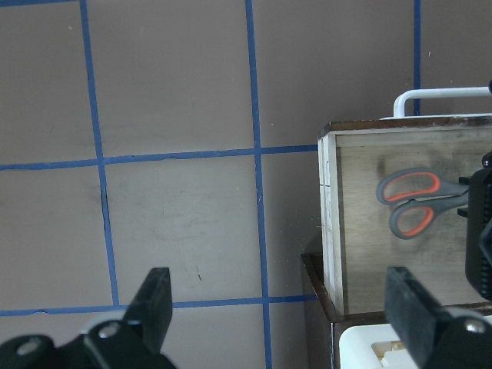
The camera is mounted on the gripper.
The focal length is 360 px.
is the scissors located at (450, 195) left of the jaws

no

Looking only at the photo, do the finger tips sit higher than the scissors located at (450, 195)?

no

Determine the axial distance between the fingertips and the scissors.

about 271 mm

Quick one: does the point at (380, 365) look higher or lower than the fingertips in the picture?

lower

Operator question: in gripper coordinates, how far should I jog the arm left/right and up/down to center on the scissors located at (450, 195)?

right 217 mm / down 31 mm

